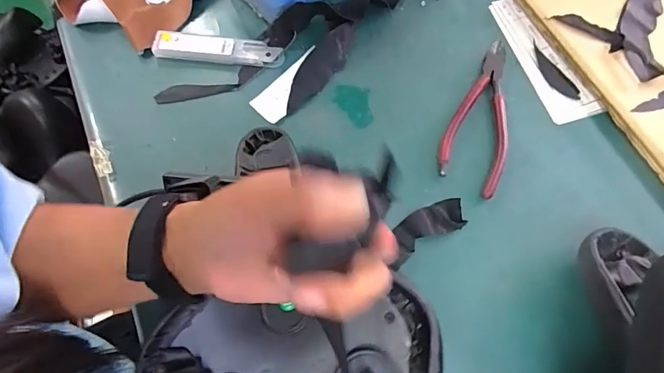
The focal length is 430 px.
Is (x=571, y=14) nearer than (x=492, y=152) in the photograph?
No

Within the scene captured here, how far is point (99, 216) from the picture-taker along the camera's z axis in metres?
0.274

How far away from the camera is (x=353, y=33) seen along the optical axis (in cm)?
41.8

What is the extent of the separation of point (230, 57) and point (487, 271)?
0.305 metres

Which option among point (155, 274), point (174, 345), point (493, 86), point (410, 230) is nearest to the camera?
point (155, 274)

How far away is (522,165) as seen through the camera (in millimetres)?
378

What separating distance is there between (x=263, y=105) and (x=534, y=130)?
0.826ft

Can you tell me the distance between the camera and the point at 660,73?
15.09 inches

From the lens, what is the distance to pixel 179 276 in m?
0.236

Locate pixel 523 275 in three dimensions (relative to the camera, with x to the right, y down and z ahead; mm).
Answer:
(152, 70, 337)

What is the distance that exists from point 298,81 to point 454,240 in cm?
20.6

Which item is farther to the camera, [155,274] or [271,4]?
[271,4]

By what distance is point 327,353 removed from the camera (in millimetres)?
285

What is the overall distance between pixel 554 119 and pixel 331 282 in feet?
1.033

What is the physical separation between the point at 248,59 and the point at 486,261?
28.6 centimetres

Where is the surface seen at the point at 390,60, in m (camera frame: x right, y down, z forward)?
(0.057, -0.124, 0.418)

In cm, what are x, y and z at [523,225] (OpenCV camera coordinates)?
(15.9, 3.2, 35.3)

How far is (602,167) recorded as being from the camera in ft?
1.228

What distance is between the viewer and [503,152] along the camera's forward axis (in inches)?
15.04

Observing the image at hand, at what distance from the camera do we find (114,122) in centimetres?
39.7

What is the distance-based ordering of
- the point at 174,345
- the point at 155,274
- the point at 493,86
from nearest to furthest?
the point at 155,274 < the point at 174,345 < the point at 493,86

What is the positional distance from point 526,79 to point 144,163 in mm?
362

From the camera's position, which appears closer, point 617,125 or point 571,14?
point 617,125
